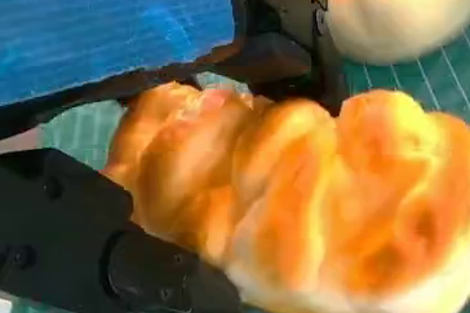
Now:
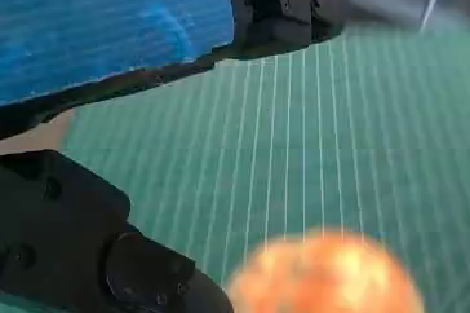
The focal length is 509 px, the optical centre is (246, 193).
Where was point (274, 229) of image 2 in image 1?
out of view
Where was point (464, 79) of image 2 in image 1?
out of view
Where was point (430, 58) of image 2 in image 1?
out of view
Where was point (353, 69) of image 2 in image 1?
out of view
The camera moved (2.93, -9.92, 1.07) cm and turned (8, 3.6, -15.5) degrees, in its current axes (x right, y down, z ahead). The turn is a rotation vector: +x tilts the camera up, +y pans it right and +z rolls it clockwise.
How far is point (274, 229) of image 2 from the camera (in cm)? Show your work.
Same point in image 1: out of view, so can't triangulate
Depth by eye ~ 26.2 cm
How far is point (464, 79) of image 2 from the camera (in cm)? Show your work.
Same point in image 1: out of view, so can't triangulate
Depth by eye ~ 33.3 cm
